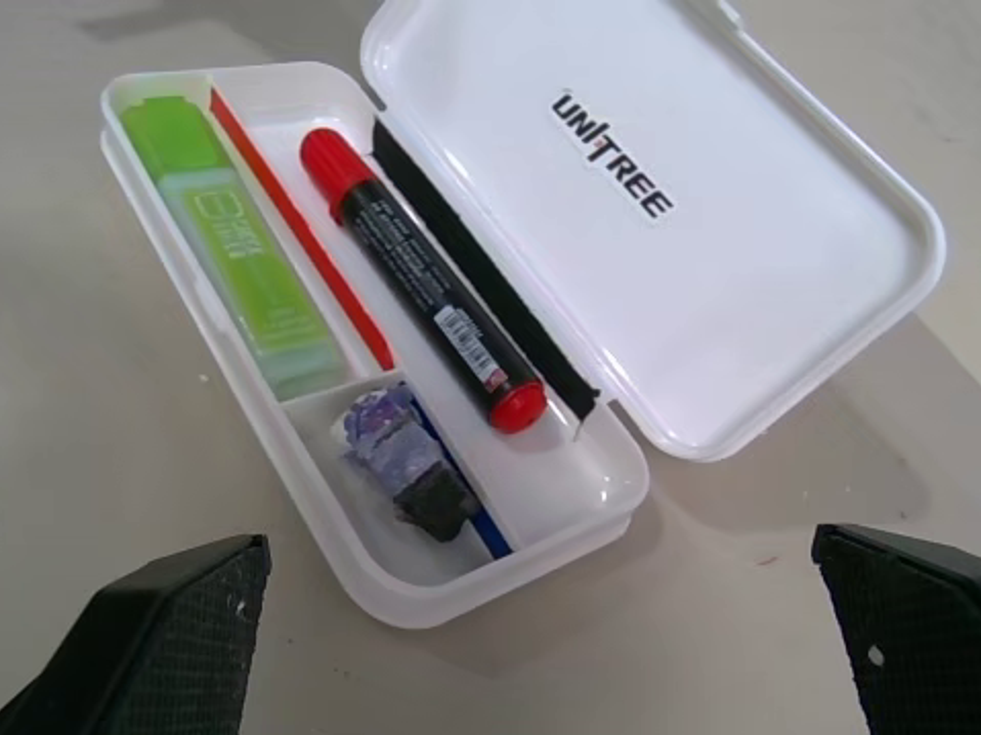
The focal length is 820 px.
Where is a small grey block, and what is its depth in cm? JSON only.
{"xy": [404, 453], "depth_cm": 19.7}
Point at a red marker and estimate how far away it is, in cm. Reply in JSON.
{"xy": [427, 279], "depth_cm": 23.7}
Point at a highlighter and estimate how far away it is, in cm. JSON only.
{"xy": [230, 215], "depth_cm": 22.2}
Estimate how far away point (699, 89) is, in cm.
21.8
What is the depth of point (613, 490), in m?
0.233
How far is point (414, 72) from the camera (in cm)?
26.0
